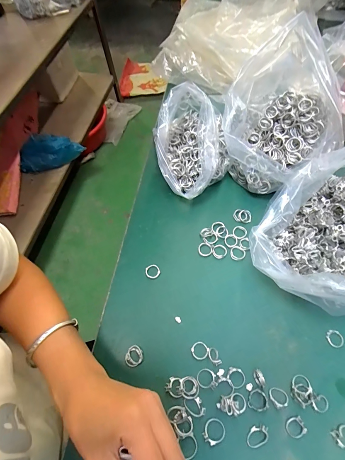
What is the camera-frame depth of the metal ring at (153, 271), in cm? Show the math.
Opposite edges: (144, 272), (160, 272)
Actual size across the view ≈ 2.4 cm
Apparent size = 160 − 144 = 16 px
Focal length ≈ 260 px
Depth = focal length × actual size / apparent size = 260 × 2.4 / 16 = 39.0 cm
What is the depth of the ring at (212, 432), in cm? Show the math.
Opposite edges: (213, 418), (213, 446)
Actual size across the view ≈ 3.2 cm
Apparent size = 446 − 418 = 28 px
Depth = focal length × actual size / apparent size = 260 × 3.2 / 28 = 29.7 cm
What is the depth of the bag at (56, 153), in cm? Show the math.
Opposite edges: (20, 150), (85, 150)
Actual size across the view ≈ 28.9 cm
Apparent size = 85 − 20 = 65 px
Depth = focal length × actual size / apparent size = 260 × 28.9 / 65 = 115.6 cm
